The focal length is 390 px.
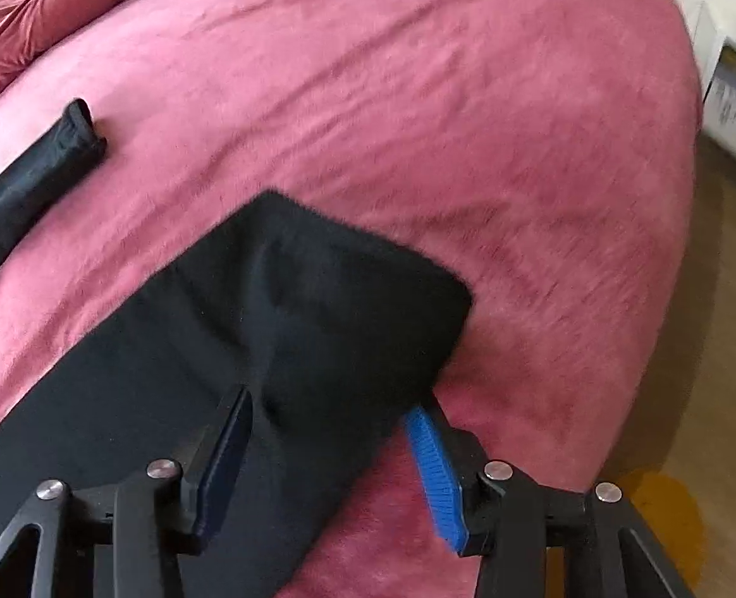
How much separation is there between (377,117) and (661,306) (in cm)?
19.7

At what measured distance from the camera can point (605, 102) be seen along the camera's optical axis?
0.222 m

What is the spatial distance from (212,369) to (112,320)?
7.1 cm

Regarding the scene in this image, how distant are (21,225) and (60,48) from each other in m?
0.707

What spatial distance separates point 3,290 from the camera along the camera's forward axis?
19.2 cm

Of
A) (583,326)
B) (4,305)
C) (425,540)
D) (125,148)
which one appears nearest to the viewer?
(425,540)

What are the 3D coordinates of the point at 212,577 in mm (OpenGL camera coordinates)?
(-58, -111, -115)

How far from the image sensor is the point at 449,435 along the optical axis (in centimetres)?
9.6

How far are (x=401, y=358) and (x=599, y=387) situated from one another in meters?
0.098

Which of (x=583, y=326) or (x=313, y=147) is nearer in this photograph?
(x=583, y=326)

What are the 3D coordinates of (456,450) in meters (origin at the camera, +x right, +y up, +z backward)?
(0.022, -0.037, -0.089)

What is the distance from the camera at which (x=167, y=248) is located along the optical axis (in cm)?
19.1

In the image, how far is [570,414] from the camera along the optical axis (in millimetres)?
140

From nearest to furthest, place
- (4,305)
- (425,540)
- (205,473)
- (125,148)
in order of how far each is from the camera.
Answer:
(205,473), (425,540), (4,305), (125,148)

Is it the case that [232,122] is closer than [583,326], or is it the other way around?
[583,326]

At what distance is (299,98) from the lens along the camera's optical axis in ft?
0.788

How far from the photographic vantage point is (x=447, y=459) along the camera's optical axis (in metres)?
0.086

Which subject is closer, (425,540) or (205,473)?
(205,473)

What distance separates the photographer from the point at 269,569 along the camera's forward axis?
0.118 metres

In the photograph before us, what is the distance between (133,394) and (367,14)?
0.365m

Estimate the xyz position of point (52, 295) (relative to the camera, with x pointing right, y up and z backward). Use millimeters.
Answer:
(-195, 1, -184)

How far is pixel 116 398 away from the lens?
151 millimetres

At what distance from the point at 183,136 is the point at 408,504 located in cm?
26.3
